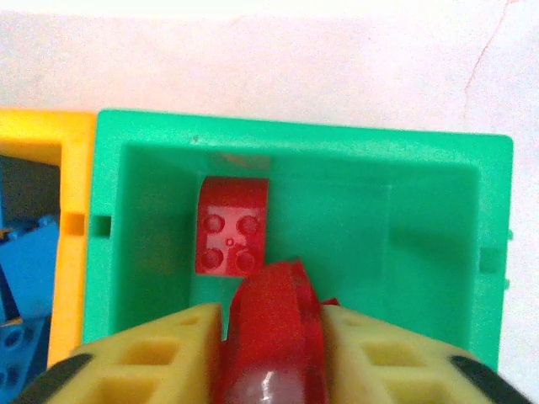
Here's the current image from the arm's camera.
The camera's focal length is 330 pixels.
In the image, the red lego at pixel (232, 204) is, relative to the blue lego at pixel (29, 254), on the right.
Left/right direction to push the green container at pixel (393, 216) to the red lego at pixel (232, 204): left.
